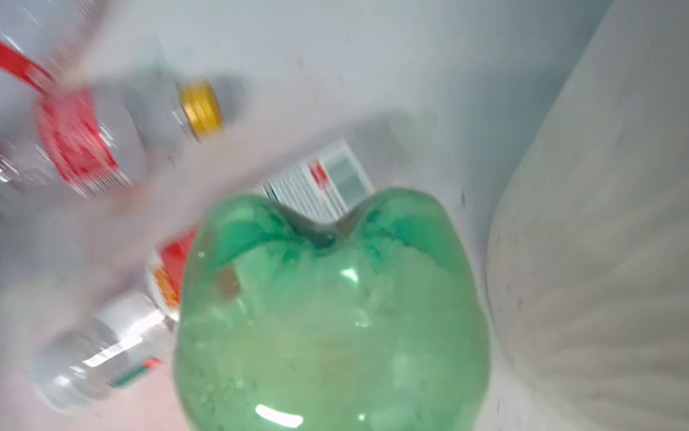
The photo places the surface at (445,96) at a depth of thirty centimetres.
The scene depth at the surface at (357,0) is thirty-three centimetres.
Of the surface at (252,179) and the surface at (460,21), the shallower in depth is the surface at (252,179).
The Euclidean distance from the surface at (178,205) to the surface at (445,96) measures twenty centimetres.
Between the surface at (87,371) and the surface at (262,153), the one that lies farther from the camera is the surface at (262,153).
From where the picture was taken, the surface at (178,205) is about twenty-seven centimetres away.
